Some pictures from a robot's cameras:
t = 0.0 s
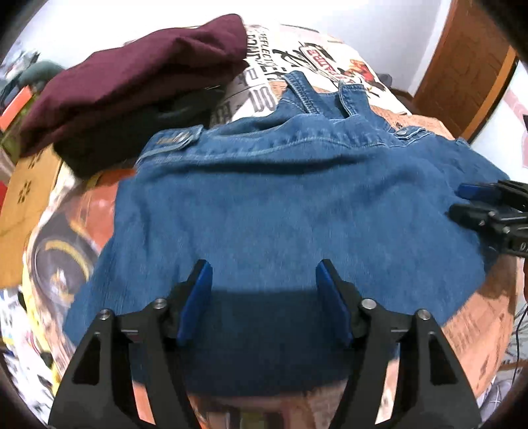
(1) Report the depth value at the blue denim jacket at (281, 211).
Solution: 140 mm
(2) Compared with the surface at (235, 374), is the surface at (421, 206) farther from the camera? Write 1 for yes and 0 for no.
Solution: 1
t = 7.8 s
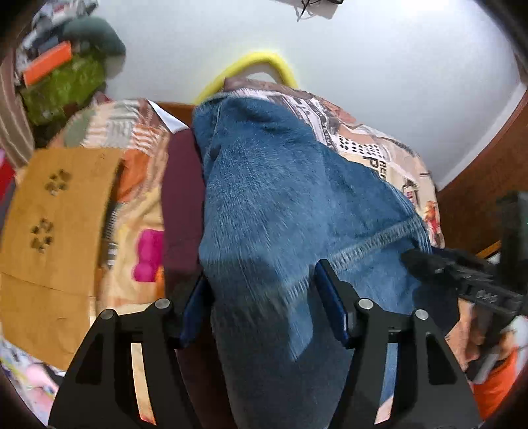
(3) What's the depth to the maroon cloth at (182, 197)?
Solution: 137 mm
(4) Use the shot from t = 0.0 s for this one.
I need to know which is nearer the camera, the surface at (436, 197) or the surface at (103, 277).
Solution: the surface at (103, 277)
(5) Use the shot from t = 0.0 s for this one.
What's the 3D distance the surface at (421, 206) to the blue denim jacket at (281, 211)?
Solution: 127 mm
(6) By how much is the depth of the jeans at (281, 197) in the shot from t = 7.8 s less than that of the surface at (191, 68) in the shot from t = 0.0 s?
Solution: 48 mm
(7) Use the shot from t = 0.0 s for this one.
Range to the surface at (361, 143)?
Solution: 162 mm
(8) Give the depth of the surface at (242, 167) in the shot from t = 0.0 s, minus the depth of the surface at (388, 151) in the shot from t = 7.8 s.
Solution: -288 mm
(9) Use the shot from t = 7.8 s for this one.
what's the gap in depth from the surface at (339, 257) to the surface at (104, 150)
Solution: 236 mm
